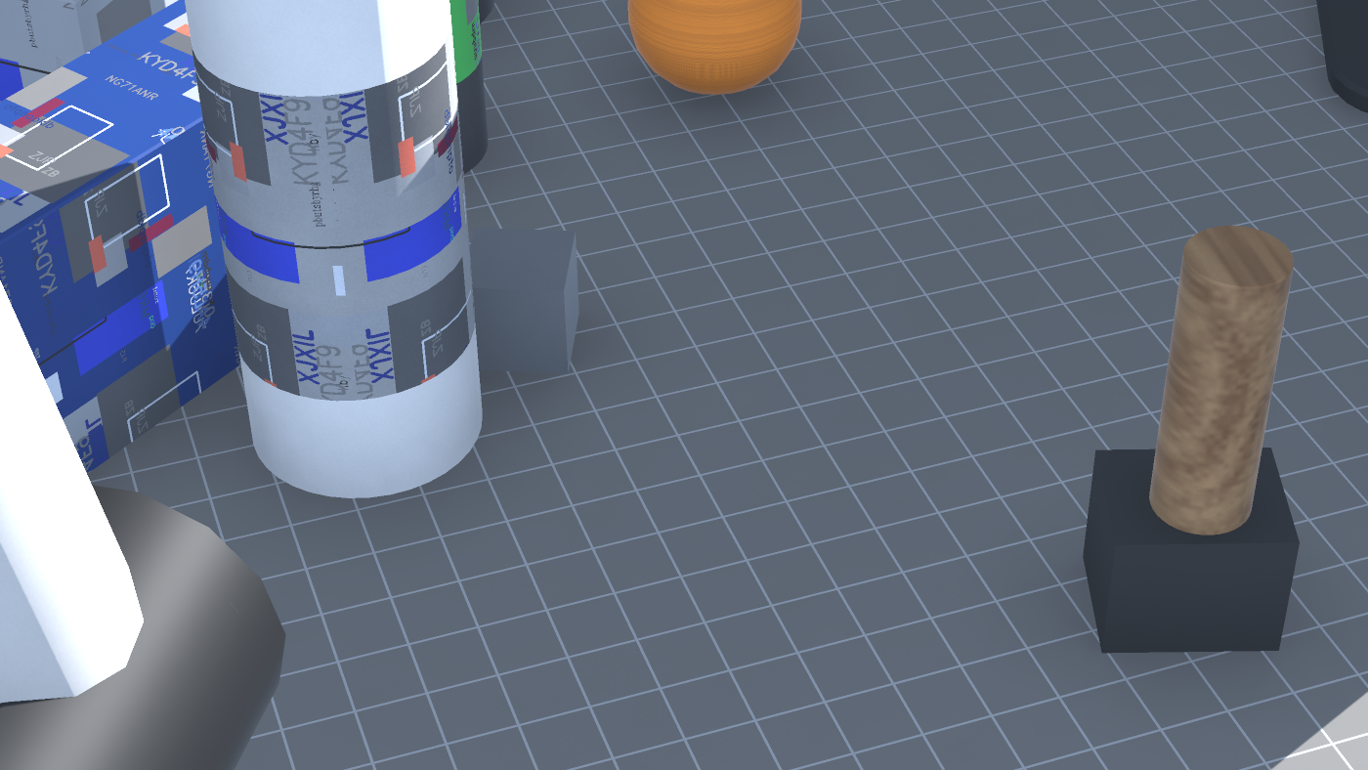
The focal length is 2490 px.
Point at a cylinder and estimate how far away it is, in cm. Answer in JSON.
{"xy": [1219, 377], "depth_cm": 67.6}
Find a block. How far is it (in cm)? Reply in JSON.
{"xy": [1183, 571], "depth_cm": 71.6}
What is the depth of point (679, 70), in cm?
95.6
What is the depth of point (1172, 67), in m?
0.994
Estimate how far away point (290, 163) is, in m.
0.716
